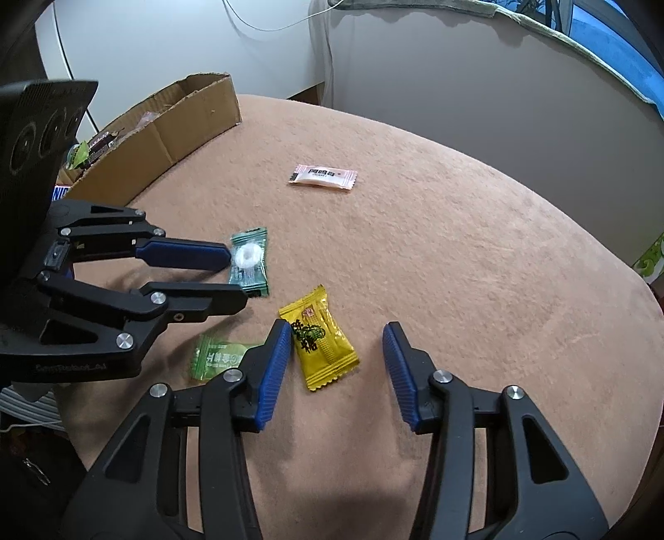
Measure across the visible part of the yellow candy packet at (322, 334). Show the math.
Physical span ≈ 2.3 cm
Edges: (295, 348), (338, 327)
Apparent span = √((338 − 295)² + (348 − 327)²) = 48 px
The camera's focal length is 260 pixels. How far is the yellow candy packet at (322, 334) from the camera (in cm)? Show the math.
Depth = focal length × physical span ÷ apparent span = 260 × 2.3 ÷ 48 = 12.5 cm
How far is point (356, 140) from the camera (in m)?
0.217
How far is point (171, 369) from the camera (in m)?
0.116
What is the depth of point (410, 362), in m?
0.085
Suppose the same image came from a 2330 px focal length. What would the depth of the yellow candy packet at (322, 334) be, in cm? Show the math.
Depth = focal length × physical span ÷ apparent span = 2330 × 2.3 ÷ 48 = 111.6 cm
